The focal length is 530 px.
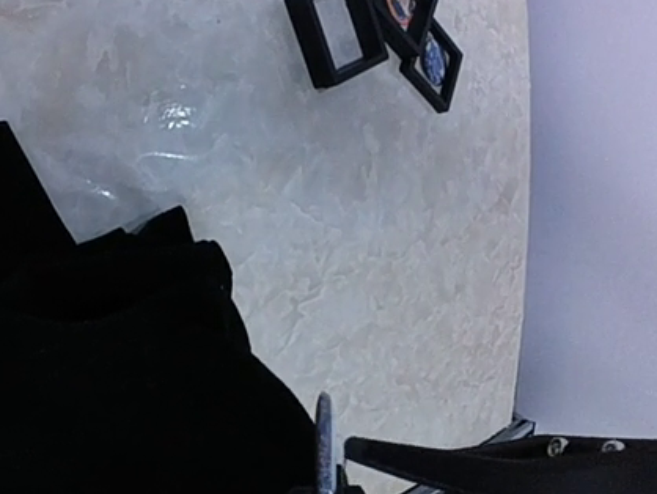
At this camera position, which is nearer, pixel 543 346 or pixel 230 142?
pixel 230 142

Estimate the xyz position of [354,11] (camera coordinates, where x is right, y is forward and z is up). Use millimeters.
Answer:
(21, 395, 179)

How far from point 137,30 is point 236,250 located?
0.147 m

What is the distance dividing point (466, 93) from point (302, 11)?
0.237m

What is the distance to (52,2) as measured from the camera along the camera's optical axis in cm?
24.1

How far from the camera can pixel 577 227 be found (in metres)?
0.676

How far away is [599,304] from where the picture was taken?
657mm

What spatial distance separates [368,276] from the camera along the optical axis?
439 millimetres

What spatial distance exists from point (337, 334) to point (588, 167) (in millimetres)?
444

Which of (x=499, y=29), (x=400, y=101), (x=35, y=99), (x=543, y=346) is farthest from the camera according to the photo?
(x=543, y=346)

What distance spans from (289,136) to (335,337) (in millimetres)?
155

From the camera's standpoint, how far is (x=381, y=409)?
1.540 ft

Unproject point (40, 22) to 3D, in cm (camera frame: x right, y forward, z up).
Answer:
(-14.6, 23.8, 11.3)

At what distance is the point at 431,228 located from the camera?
498 millimetres

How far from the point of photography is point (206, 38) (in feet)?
1.025

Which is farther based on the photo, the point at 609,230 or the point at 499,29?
the point at 609,230

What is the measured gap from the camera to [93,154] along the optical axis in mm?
270
